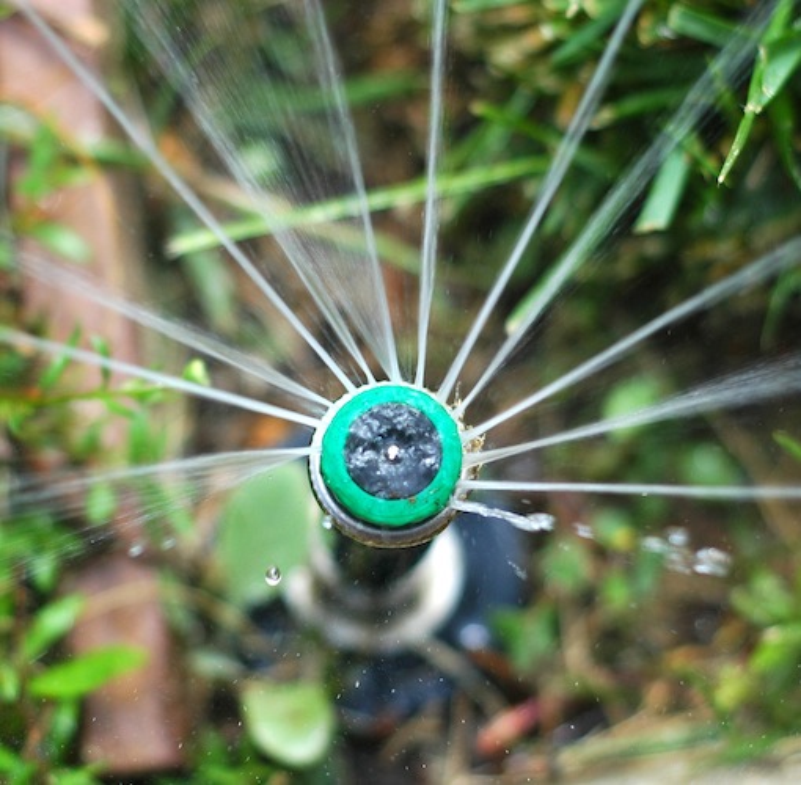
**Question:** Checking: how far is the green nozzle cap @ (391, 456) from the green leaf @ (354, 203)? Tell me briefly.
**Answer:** roughly 16.0 centimetres

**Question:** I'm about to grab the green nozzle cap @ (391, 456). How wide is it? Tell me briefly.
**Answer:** Probably around 1.9 centimetres.

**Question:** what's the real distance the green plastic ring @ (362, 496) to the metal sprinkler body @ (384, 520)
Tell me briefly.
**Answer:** Around 0.4 centimetres.

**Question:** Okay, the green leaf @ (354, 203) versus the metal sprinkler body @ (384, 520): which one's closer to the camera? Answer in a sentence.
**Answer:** The closer one is the metal sprinkler body.

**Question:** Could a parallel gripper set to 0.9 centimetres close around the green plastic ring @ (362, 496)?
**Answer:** no

